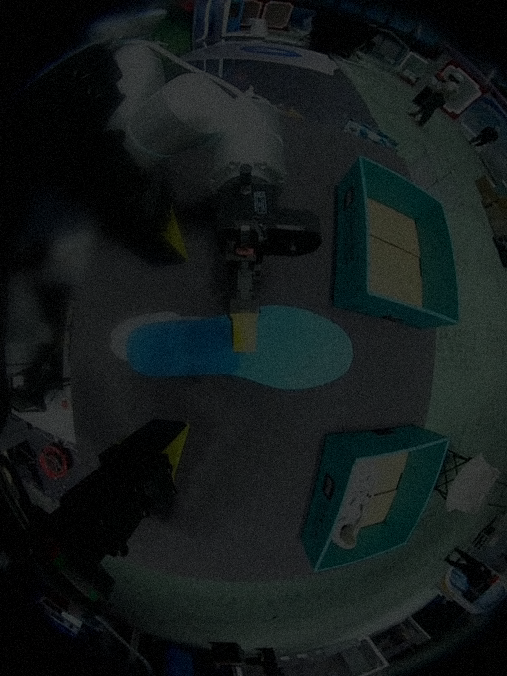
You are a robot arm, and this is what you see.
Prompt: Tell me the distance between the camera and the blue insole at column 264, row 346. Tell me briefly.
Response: I'd estimate 22.6 cm.

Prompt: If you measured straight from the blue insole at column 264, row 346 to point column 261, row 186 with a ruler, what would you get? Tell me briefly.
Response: The distance is about 17.1 cm.

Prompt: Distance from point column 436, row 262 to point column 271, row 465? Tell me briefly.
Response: Roughly 67.7 cm.

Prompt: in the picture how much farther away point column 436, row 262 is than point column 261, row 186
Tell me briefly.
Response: Approximately 25.8 cm.

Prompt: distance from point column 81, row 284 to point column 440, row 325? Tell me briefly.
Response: Straight line: 88.9 cm.

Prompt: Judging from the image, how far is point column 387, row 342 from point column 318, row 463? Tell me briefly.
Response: Around 33.9 cm, point to point.

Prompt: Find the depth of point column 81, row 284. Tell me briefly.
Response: Roughly 39.8 cm from the viewpoint.

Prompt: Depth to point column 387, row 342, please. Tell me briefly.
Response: It's 50.0 cm away.

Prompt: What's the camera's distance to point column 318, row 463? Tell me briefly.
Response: 46.9 cm or so.

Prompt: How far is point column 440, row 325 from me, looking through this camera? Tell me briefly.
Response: Depth: 42.8 cm.

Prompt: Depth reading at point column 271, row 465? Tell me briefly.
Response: 45.5 cm, roughly.

